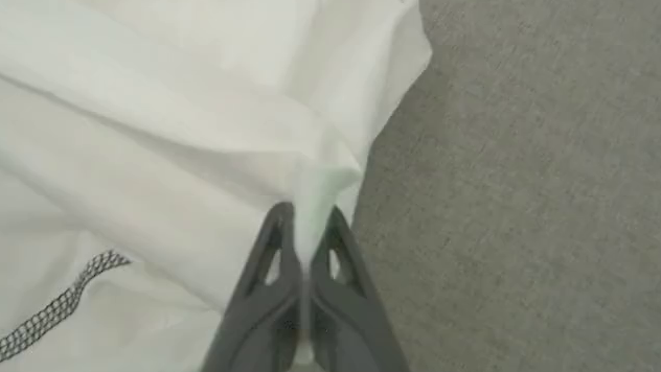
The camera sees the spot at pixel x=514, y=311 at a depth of 0.178 m.
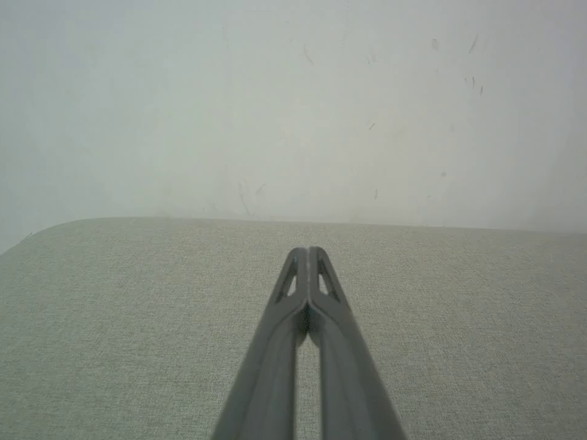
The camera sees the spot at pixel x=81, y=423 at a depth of 0.193 m.
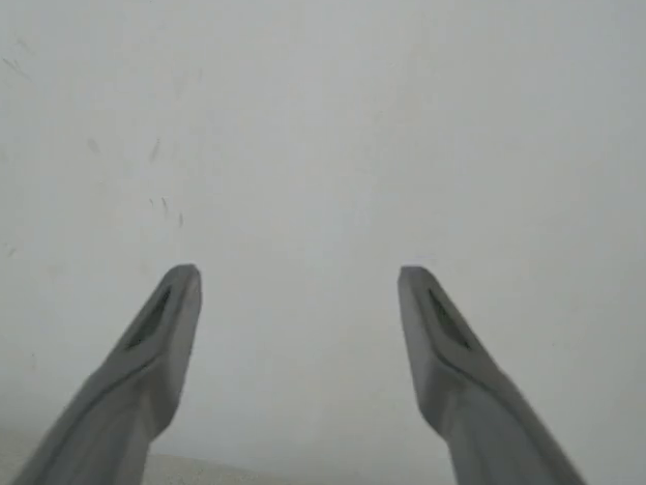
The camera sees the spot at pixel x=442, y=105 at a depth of 0.532 m.
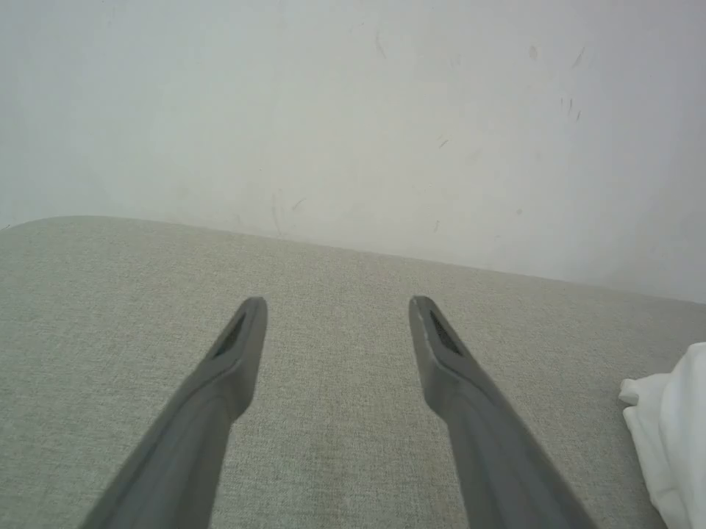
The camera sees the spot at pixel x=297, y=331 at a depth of 0.283 m.
